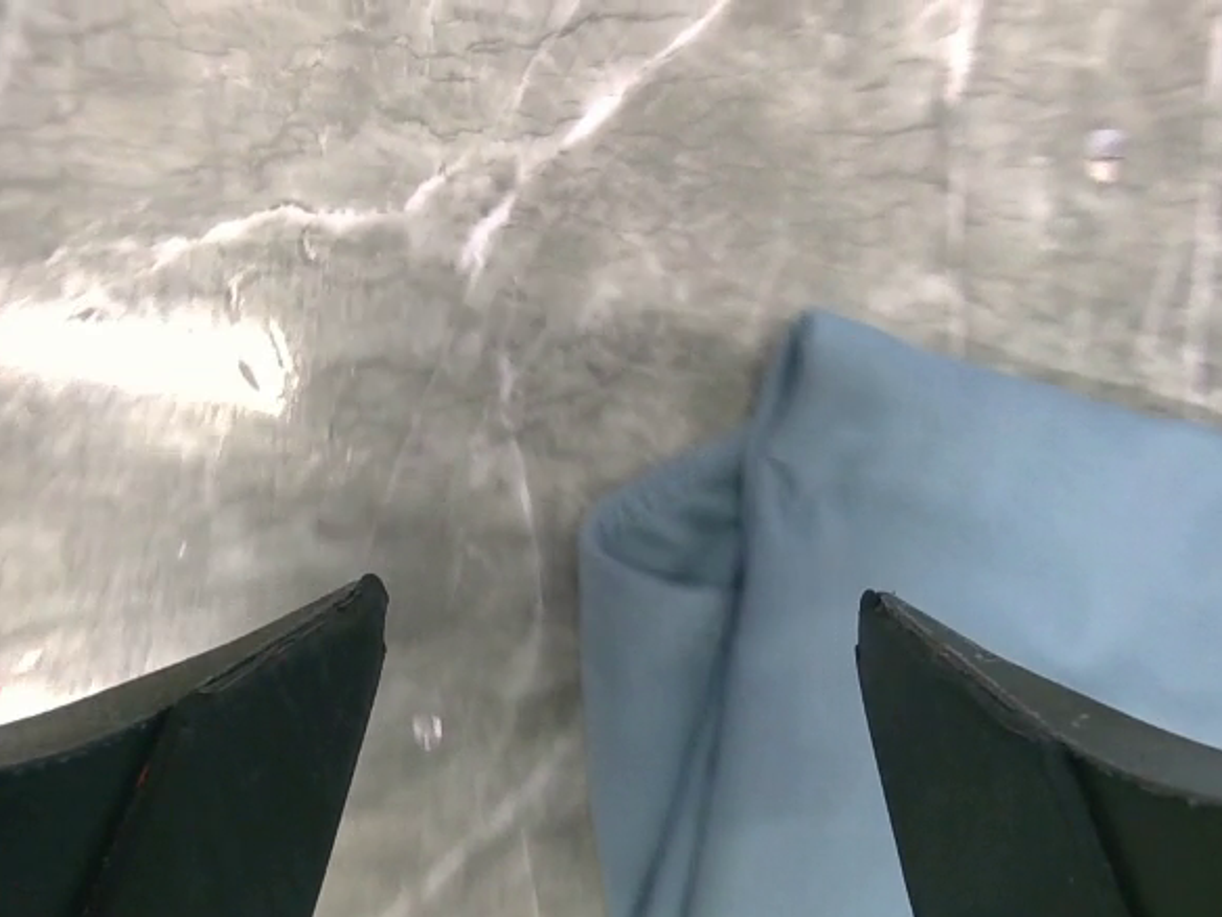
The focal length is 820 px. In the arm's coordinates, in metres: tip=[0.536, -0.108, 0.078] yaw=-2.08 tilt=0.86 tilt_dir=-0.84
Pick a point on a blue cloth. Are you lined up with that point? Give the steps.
Blue cloth: pixel (1126, 553)
Going straight down, the gripper lands at: (545, 558)
Error right in the picture ≈ 0.176 m
Error up in the picture ≈ -0.003 m
Picture right, in the arm's axes = (cos(yaw), sin(yaw)) = (cos(-2.08), sin(-2.08)) = (-0.487, -0.873)
Picture up, in the arm's axes = (-sin(yaw), cos(yaw)) = (0.873, -0.487)
Move = error right × picture right + error up × picture up = 0.176 × (-0.487, -0.873) + (-0.003) × (0.873, -0.487) = (-0.088, -0.152) m
Target = tip + move = (0.536, -0.108) + (-0.088, -0.152) = (0.448, -0.260) m
Distance to move = √((-0.088)² + (-0.152)²) = 0.176 m
Lined up (within 0.02 m)? 0.176 ≥ 0.02, so no
